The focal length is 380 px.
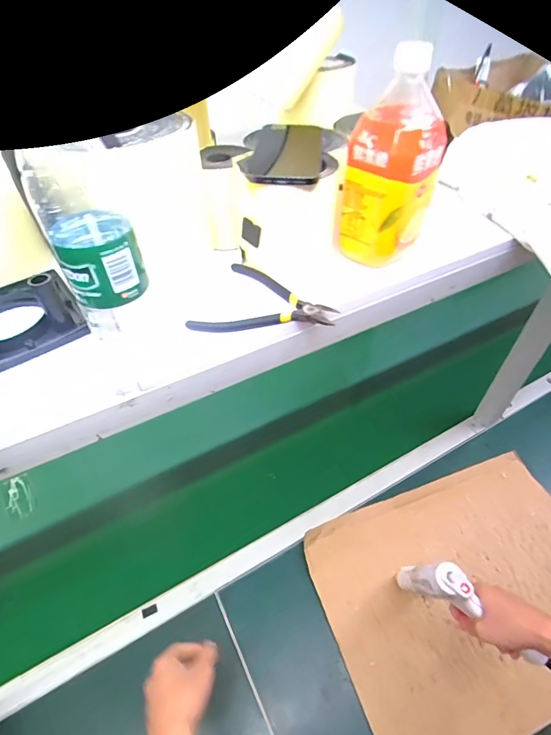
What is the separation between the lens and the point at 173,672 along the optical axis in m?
0.442

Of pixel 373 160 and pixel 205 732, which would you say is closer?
pixel 373 160

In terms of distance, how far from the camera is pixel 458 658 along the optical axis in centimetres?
58.7

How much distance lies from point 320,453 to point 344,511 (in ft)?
1.312

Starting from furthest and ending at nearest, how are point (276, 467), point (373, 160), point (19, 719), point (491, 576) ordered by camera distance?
point (276, 467) > point (491, 576) > point (19, 719) > point (373, 160)

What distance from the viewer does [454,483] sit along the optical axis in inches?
30.86

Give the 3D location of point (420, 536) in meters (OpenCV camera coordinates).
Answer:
(0.268, 0.312, 0.710)

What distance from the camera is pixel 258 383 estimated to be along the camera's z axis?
116.1 centimetres

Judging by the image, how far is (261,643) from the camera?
0.612m

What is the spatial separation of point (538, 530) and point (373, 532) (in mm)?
302

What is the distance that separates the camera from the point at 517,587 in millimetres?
652

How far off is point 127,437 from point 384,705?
2.938ft

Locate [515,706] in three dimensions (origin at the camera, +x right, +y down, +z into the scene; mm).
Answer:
(341, 480, 545)

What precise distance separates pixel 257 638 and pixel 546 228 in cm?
71.9

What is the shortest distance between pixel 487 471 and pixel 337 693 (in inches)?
19.35

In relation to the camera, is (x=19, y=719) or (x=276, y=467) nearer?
(x=19, y=719)

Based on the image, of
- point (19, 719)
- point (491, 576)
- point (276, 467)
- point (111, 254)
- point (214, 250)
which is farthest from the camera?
point (276, 467)

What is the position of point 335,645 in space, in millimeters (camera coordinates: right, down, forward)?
(95, 439, 607)

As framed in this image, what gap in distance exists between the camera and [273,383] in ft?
3.788

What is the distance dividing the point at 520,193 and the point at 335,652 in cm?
72.8

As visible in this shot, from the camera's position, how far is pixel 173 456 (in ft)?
3.906

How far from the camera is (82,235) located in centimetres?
32.6

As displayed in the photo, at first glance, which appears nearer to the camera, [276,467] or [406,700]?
[406,700]
